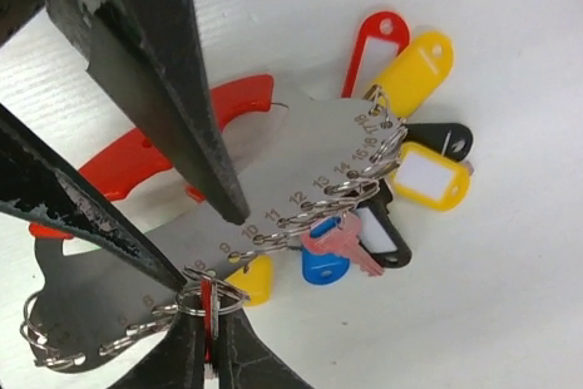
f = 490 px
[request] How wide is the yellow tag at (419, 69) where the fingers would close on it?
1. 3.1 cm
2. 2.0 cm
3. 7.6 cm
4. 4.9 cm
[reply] 2. 2.0 cm
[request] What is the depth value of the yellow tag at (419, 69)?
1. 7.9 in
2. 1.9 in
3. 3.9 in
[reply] 1. 7.9 in
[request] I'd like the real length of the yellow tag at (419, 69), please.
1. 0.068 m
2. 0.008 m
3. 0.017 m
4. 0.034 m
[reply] 4. 0.034 m
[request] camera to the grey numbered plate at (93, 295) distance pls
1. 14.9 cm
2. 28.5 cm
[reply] 1. 14.9 cm
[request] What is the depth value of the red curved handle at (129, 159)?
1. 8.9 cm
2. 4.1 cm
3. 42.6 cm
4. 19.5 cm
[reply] 4. 19.5 cm
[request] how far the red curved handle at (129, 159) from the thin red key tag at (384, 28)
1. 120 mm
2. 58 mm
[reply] 1. 120 mm
